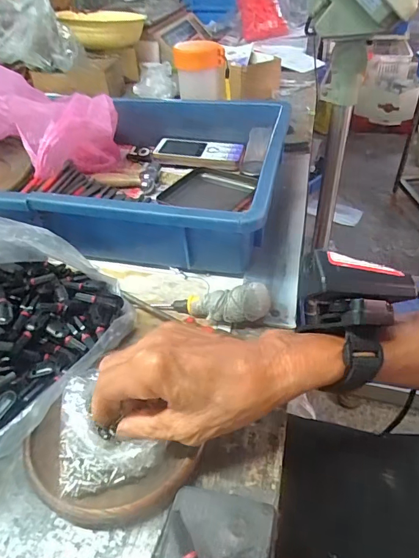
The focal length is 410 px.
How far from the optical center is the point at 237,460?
0.269 meters

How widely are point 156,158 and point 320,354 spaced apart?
0.404m

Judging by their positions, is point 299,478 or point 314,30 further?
point 314,30

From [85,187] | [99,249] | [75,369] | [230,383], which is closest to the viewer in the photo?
[230,383]

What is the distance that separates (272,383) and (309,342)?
41 millimetres

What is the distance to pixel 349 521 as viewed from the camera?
1.007 feet

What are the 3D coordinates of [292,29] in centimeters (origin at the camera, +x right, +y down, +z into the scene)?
(25.5, -76.9, 122.5)

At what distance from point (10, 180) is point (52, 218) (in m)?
0.107

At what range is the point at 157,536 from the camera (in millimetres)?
239

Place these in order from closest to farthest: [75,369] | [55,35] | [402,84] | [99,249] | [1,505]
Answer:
[1,505], [75,369], [99,249], [55,35], [402,84]

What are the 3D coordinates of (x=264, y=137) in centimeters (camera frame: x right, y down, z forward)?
(6.9, -17.8, 50.6)

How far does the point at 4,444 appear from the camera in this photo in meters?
0.258

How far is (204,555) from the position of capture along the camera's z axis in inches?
8.64

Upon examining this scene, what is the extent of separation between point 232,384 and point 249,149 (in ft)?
1.191

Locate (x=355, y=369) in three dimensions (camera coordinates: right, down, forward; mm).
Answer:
(88, 54, 248)

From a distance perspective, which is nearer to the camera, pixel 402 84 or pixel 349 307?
pixel 349 307

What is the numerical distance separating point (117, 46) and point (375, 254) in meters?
1.092

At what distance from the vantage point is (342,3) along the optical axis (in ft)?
1.773

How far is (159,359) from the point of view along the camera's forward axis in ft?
0.735

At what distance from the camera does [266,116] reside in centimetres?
53.6

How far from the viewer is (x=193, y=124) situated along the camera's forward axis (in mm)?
571

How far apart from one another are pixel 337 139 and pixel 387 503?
26.55 inches

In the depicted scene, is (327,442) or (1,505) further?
(327,442)
